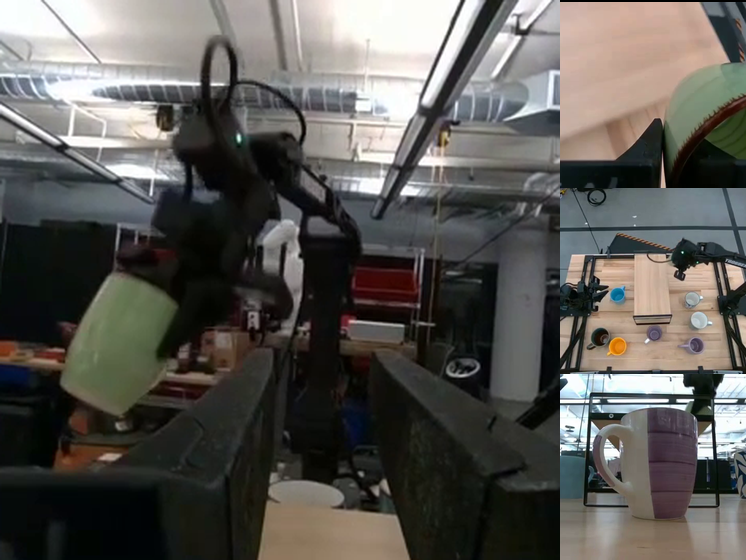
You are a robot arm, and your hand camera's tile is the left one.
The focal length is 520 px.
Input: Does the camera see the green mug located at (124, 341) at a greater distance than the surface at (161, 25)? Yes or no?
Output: no
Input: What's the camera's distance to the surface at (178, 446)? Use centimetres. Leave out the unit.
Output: 6
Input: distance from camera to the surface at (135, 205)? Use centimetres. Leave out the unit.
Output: 510
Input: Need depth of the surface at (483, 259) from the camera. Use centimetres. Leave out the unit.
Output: 485
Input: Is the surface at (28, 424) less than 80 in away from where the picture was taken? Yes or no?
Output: no
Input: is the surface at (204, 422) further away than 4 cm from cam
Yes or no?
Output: yes
